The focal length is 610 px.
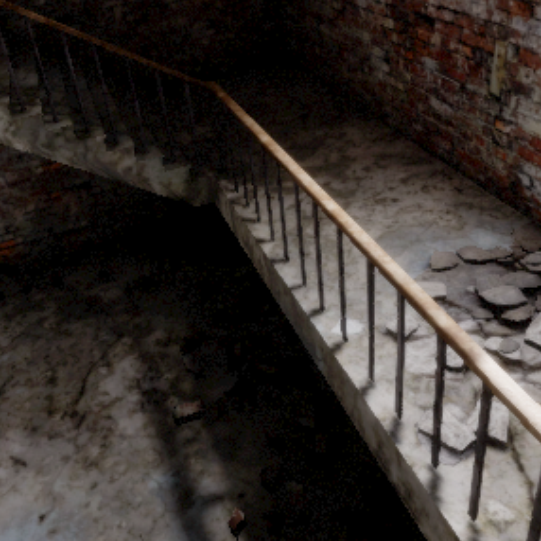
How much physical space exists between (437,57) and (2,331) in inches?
198

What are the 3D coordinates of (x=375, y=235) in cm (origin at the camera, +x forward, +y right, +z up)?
(411, 65, 25)

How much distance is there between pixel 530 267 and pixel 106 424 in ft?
11.7

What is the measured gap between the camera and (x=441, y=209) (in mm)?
4290

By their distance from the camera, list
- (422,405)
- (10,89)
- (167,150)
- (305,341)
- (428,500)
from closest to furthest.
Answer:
(428,500)
(422,405)
(305,341)
(10,89)
(167,150)

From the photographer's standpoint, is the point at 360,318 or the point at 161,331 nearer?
the point at 360,318

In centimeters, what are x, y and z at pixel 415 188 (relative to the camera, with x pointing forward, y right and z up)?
(452, 100, 62)

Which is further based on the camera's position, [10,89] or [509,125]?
[10,89]

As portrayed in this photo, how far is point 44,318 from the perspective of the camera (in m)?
6.46

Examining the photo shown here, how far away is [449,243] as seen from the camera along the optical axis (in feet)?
13.1

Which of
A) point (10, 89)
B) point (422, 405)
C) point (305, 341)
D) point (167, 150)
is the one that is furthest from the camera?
point (167, 150)

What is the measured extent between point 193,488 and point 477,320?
2.57 metres

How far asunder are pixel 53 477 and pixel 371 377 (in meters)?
3.09

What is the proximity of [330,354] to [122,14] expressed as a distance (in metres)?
4.56

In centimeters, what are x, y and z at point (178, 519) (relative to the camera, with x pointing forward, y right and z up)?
(462, -71, -179)

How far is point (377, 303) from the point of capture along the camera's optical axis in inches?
142

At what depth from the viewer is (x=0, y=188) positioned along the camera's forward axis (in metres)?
6.62

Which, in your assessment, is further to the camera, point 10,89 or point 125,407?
point 125,407

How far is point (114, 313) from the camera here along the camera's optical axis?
646 cm

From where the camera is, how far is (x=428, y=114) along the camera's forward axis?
473cm

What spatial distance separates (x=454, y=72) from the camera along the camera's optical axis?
4.27 meters

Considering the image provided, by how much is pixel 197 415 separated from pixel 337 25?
3.73 meters

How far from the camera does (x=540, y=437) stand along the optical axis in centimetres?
194
